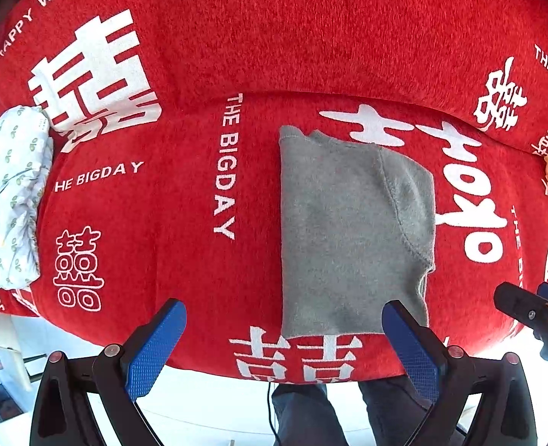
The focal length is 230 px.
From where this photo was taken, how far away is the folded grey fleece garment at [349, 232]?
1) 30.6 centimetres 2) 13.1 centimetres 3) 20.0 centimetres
1
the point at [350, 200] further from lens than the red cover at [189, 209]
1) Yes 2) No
2
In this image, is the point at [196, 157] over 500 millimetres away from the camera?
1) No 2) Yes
1
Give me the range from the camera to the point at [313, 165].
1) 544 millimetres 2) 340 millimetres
2
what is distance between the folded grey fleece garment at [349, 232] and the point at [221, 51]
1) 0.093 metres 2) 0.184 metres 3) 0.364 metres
3
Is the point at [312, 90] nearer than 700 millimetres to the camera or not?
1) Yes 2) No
1
